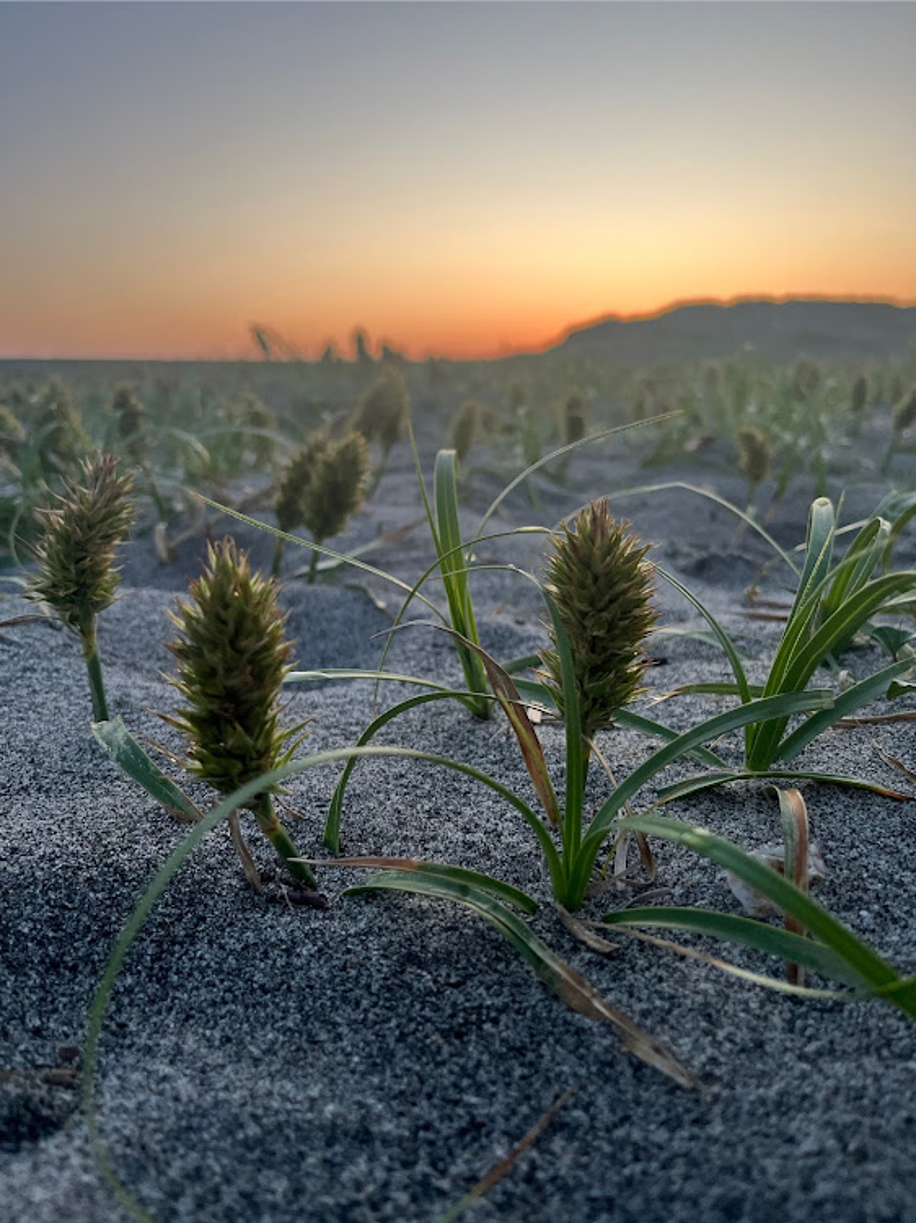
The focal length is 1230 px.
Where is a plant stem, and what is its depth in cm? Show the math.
Position in the image: (95, 672)
Edge pixels: (90, 620), (101, 721)
Span in the image = sqrt((101 - 90)**2 + (721 - 620)**2) = 102 px
True span ~ 3.5 cm
Depth = focal length * true span / span in the image = 1230 * 3.5 / 102 = 42.2 cm
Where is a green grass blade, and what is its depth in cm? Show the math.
Position in the image: (537, 962)
Edge pixels: (383, 874), (693, 1080)
Span in the image = sqrt((693 - 383)**2 + (1080 - 874)**2) = 372 px
True span ~ 8.9 cm
Depth = focal length * true span / span in the image = 1230 * 8.9 / 372 = 29.4 cm
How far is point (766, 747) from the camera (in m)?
0.381
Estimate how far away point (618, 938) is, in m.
0.315
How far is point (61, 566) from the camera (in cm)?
40.0
